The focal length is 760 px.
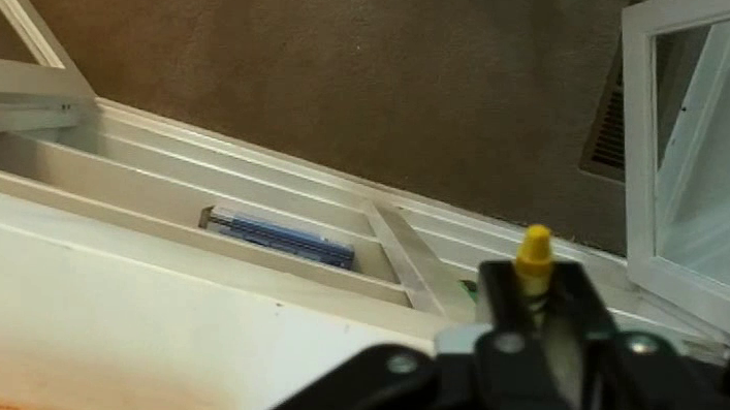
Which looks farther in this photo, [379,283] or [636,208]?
[636,208]

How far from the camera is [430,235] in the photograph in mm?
1346

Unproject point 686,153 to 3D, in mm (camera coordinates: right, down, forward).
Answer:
(593, -95, 1385)

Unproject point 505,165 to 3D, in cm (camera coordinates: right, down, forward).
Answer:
(26.9, -7.5, 144.5)

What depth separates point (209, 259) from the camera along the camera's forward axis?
0.385 metres

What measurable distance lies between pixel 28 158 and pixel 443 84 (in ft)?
2.421

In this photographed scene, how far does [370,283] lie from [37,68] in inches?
24.54

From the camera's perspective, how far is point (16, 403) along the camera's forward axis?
356mm

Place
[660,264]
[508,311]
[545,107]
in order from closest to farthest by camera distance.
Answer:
[508,311] < [660,264] < [545,107]

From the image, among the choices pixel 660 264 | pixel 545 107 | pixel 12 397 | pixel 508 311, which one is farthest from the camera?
pixel 545 107

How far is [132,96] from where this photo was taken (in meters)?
1.378

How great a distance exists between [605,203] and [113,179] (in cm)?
93.1

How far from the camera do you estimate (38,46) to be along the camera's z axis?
1198mm

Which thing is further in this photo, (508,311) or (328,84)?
(328,84)

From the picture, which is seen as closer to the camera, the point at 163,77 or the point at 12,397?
the point at 12,397

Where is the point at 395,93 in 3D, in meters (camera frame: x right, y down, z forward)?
(0.058, -0.206, 1.411)

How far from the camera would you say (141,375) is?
1.178ft

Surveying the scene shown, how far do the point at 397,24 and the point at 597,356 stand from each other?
4.296ft

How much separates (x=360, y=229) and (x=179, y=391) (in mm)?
900

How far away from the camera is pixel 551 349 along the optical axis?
15.7 cm

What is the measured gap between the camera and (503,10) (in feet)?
4.591

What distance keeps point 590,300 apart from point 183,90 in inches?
51.62

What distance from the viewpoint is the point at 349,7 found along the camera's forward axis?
4.535ft
